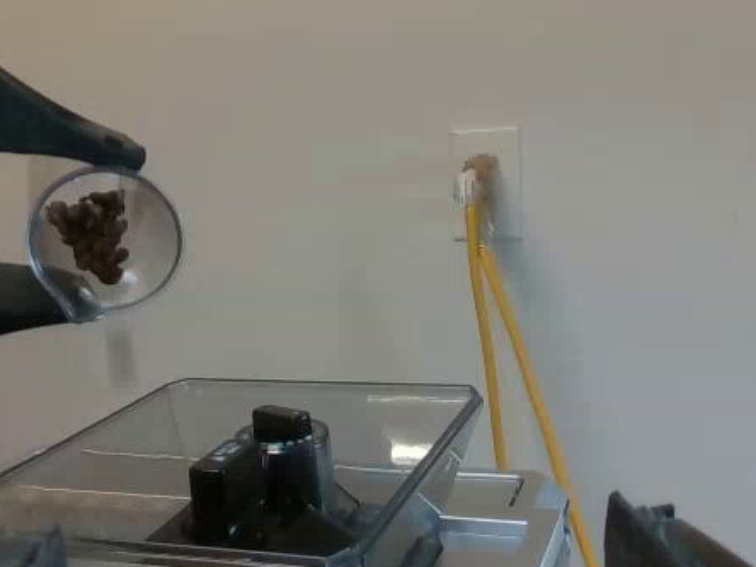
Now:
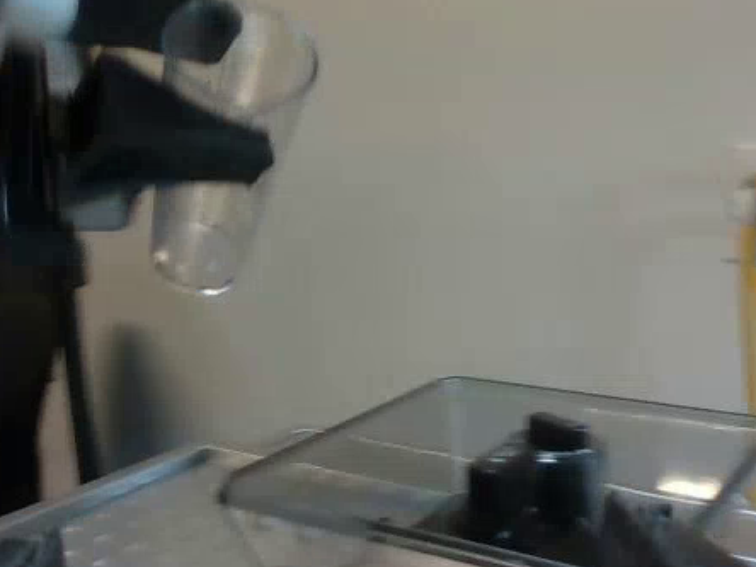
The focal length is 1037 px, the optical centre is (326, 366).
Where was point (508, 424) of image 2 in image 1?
[239, 420]
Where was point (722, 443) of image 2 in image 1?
[435, 414]
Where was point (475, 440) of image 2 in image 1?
[205, 440]
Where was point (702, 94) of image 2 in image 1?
[413, 83]
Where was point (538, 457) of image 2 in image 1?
[264, 449]
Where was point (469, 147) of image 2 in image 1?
[201, 146]
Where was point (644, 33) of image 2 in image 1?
[354, 27]
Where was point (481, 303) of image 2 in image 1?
[231, 301]
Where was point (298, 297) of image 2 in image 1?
hidden
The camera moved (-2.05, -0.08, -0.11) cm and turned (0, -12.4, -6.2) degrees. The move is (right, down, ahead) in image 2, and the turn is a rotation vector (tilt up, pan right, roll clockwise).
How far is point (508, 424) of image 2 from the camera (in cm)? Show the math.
In image 1: (239, 420)
Lens distortion: small
Corrected for the turn = (239, 420) rotated by (0, 12.4, 6.2) degrees = (459, 423)
Shift in x = 459 - 508 = -49 px
Pixels from centre = 459 - 326 = 133 px
Depth = (focal length * move right - pixels from centre * move ahead) / shift = (1037 * (-2.05) - 133 * (-0.11)) / (-49) = (-2125.85 - (-14.63)) / (-49) = -2111.22 / (-49) = 43.1 cm
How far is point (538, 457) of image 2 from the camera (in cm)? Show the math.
In image 1: (264, 449)
Lens distortion: small
Corrected for the turn = (264, 449) rotated by (0, 12.4, 6.2) degrees = (481, 455)
Shift in x = 481 - 538 = -57 px
Pixels from centre = 481 - 326 = 155 px
Depth = (focal length * move right - pixels from centre * move ahead) / shift = (1037 * (-2.05) - 155 * (-0.11)) / (-57) = (-2125.85 - (-17.05)) / (-57) = -2108.8 / (-57) = 37.0 cm
